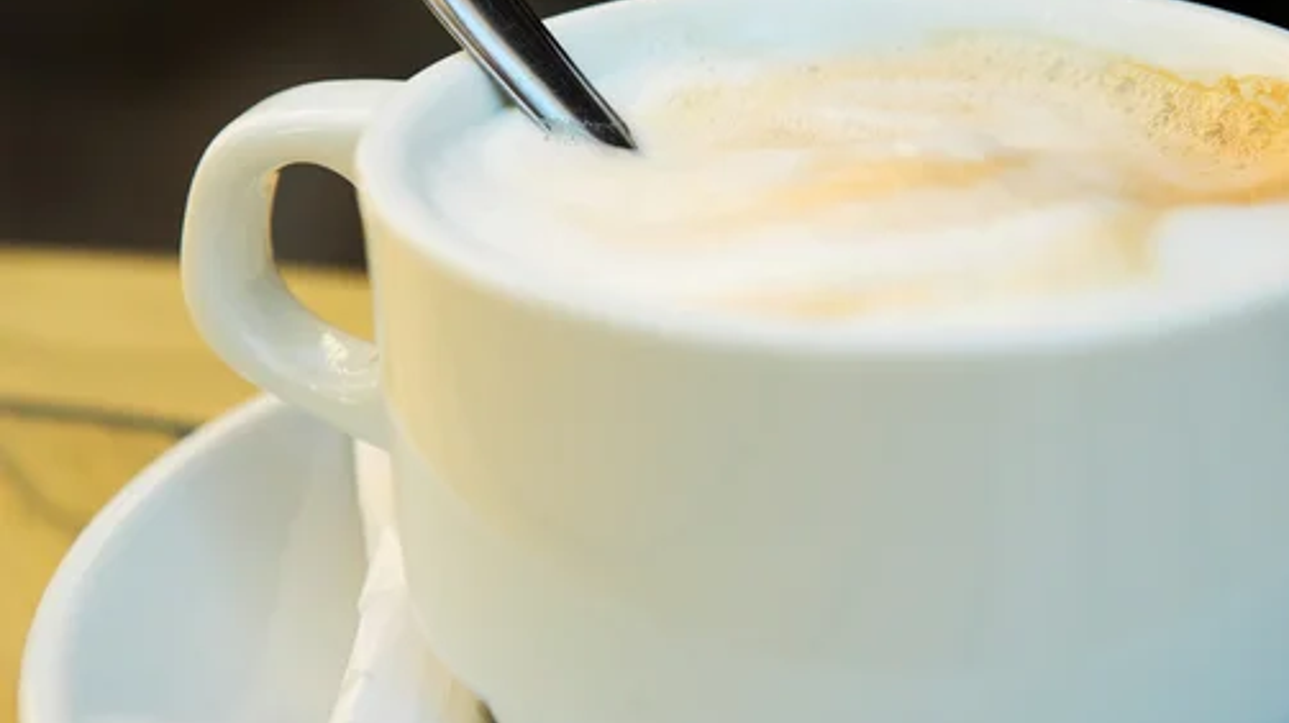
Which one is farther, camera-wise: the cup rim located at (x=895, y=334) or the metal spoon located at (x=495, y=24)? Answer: The metal spoon.
